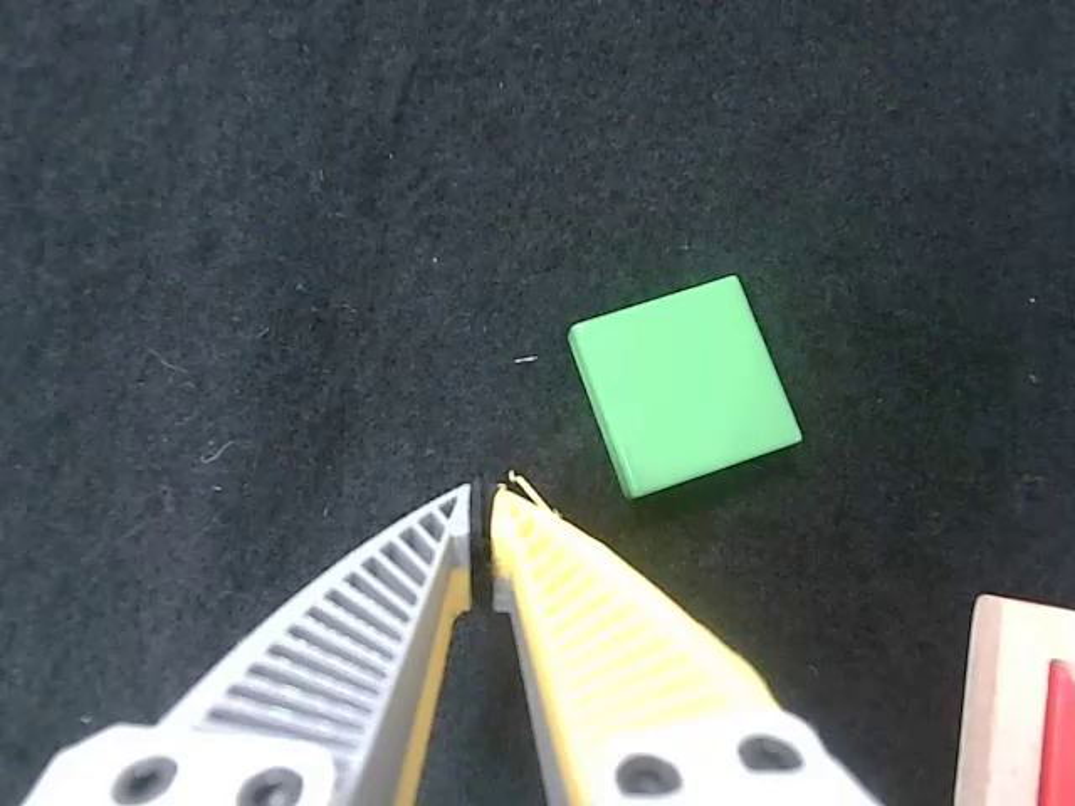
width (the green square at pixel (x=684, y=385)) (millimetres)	35
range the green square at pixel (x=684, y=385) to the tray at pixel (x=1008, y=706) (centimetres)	8
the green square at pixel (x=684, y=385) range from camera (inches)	6
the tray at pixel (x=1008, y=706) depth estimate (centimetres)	14
